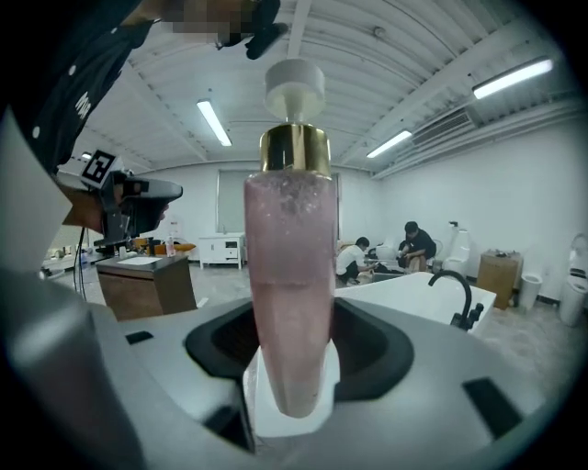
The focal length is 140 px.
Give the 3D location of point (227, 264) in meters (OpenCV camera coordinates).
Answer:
(-1.763, 0.820, 3.223)

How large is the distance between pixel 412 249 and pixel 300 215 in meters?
2.758

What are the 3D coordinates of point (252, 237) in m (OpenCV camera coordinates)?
(-0.027, 0.003, 0.080)

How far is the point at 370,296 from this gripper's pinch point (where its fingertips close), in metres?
1.076

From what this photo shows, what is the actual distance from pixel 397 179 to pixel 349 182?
1.383 meters

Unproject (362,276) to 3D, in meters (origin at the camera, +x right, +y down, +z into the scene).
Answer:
(1.155, 0.798, 2.293)

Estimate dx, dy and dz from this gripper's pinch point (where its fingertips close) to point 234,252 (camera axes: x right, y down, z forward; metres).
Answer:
(-1.406, 0.412, 2.839)

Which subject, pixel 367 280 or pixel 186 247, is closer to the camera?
pixel 367 280

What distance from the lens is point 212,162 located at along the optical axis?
302.8 cm

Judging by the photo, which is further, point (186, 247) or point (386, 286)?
point (186, 247)

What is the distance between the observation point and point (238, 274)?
9.049ft

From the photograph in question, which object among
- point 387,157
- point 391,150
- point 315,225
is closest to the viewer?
point 315,225

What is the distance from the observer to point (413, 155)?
7.657 ft

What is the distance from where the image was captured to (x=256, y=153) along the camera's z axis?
3205 mm

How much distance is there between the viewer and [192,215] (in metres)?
3.173

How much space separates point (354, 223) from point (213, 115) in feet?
13.084

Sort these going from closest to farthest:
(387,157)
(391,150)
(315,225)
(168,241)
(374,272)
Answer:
1. (315,225)
2. (168,241)
3. (374,272)
4. (391,150)
5. (387,157)

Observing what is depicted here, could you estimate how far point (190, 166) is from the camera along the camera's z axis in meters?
3.099

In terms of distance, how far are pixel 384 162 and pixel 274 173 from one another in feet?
15.248

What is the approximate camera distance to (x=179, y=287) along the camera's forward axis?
2.890 ft

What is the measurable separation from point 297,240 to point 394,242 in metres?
4.102

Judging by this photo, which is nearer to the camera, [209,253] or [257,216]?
[257,216]

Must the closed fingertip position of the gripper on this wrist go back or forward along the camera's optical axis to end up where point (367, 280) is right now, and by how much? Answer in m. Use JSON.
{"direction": "forward", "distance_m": 2.101}

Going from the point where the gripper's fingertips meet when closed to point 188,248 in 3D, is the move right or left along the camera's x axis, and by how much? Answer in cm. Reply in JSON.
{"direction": "left", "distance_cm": 264.3}

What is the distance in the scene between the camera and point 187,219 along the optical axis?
3.146 m

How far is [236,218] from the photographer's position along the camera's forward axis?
11.397 feet

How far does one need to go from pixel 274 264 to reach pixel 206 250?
3.491m
